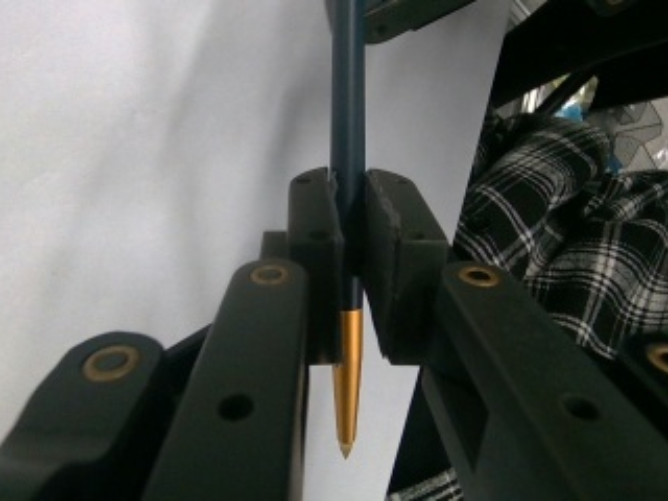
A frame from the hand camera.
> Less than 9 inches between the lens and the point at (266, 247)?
yes
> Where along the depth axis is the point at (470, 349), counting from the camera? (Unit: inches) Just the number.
2.6
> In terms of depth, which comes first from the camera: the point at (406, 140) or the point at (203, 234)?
point at (203, 234)
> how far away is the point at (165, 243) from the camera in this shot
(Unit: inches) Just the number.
5.3
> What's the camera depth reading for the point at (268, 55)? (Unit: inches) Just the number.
6.2
